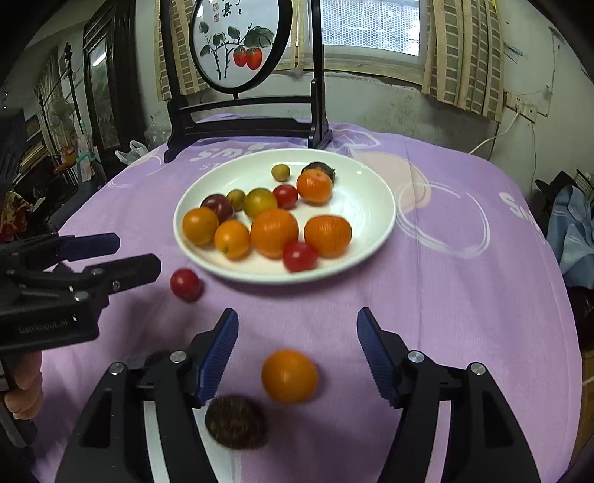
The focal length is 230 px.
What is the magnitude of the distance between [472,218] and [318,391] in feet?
0.936

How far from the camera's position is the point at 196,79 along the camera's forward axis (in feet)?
2.631

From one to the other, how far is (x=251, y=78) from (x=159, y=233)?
0.305 metres

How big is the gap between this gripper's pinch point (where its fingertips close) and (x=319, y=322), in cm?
5.7

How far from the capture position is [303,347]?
0.546 feet

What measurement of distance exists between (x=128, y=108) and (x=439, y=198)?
170.0 centimetres

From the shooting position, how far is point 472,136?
67.8 cm

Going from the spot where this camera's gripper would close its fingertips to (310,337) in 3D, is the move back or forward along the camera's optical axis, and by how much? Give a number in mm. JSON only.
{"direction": "forward", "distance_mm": 42}

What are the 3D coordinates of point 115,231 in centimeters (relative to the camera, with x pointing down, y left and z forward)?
(-3.5, 28.7, 27.2)

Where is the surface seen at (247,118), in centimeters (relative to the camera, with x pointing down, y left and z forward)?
(-27.6, 10.5, 40.2)

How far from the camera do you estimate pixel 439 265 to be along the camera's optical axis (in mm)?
203

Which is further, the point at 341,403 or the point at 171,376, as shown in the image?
the point at 341,403

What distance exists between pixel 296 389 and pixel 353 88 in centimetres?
103.2

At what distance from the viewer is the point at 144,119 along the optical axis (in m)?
1.116

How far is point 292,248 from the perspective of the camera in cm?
19.1

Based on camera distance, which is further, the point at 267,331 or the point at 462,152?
the point at 462,152

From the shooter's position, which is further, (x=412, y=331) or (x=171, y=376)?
(x=412, y=331)

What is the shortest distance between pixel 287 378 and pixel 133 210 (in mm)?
354

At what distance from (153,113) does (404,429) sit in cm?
177.0

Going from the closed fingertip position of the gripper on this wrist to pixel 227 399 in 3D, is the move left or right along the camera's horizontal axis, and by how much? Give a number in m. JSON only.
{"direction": "left", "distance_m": 0.048}

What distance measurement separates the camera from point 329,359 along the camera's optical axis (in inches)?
6.25

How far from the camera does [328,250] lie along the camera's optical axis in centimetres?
19.9

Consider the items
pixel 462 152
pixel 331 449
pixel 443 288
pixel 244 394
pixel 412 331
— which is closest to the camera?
pixel 331 449

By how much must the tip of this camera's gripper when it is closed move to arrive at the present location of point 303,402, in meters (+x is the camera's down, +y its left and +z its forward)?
(0.068, -0.002, 0.008)

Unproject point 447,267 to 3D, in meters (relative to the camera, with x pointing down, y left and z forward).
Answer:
(0.015, -0.154, 0.201)

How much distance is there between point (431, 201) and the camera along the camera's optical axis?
10.67 inches

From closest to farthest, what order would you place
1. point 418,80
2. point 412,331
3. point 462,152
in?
point 412,331 → point 462,152 → point 418,80
